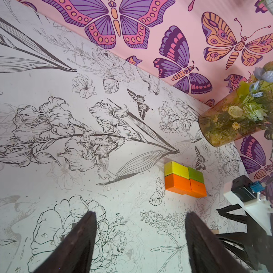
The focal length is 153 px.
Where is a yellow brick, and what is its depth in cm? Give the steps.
Pixel: (175, 168)
Edges: (163, 167), (189, 171)
Size in pixels = √((189 - 163)² + (171 - 167)²) = 26 px
Physical size ≈ 6.8 cm
Depth = focal length × physical size / size in pixels = 153 × 6.8 / 26 = 40.0 cm
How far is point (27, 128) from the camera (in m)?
0.244
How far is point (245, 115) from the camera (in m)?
0.521
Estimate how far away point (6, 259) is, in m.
0.174
